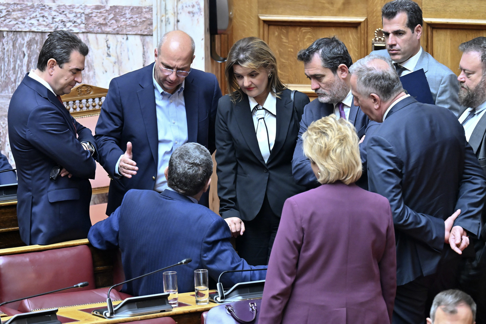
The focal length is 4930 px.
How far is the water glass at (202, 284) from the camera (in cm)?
1980.0
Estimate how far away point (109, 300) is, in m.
19.78
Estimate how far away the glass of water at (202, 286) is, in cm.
1980.0
